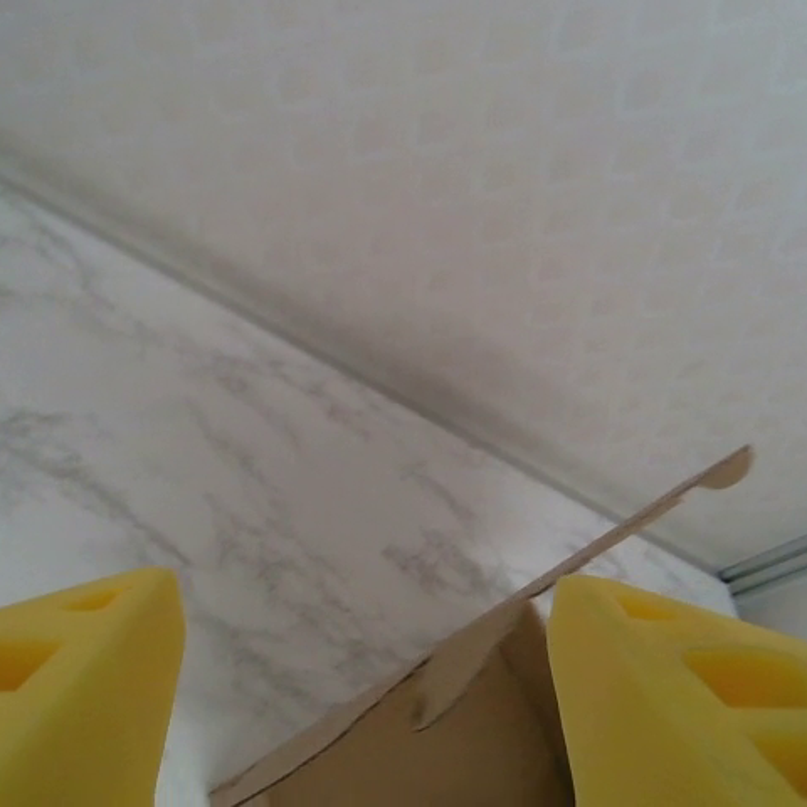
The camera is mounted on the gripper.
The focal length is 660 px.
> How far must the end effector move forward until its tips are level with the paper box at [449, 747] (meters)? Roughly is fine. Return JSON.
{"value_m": 0.22}
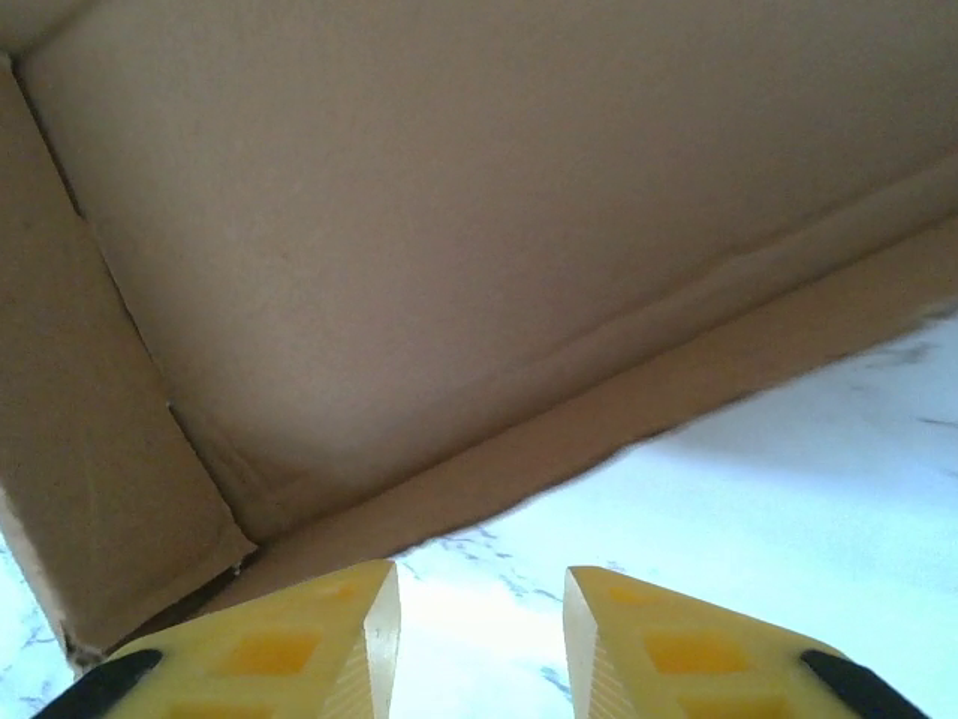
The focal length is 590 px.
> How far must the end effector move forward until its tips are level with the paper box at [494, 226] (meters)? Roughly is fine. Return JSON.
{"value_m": 0.08}
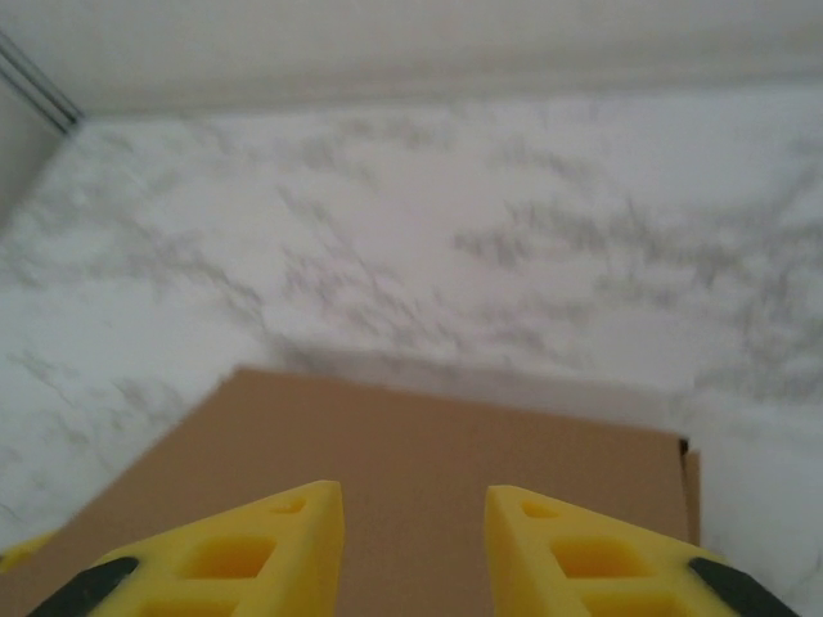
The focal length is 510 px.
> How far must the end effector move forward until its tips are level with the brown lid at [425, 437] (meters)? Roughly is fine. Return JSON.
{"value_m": 0.16}
